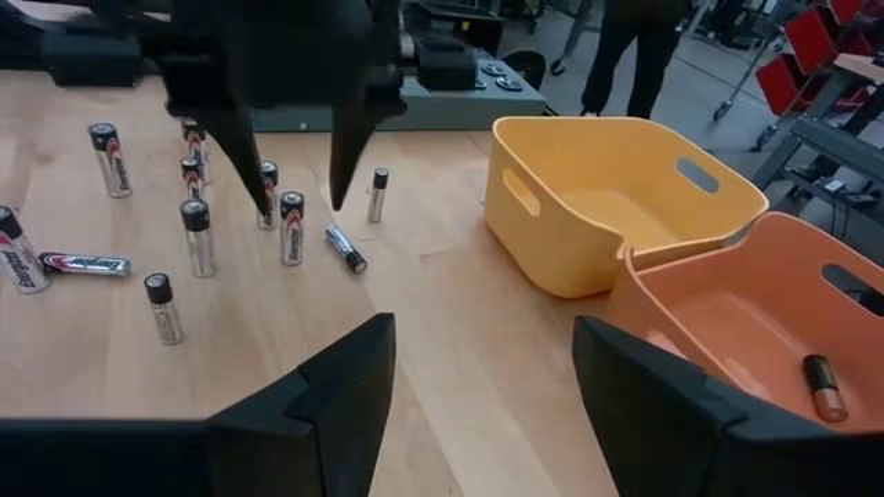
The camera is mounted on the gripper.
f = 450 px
<question>Suppose a robot must pull the copper-and-black cylindrical battery at (830, 406), not push it, so it lines up with the image centre. Which side of the copper-and-black cylindrical battery at (830, 406) should the gripper hold, left or right?</question>
<answer>left</answer>
<question>If you were aiming the camera, would you swing it right or left to put the orange bin at (741, 308) dead centre?</question>
<answer>right</answer>
<question>Is a small rightward camera yaw a good way to centre the orange bin at (741, 308)?</question>
<answer>yes</answer>
<question>In a vertically flipped version of this photo, is the copper-and-black cylindrical battery at (830, 406) on the right or left?</question>
<answer>right</answer>
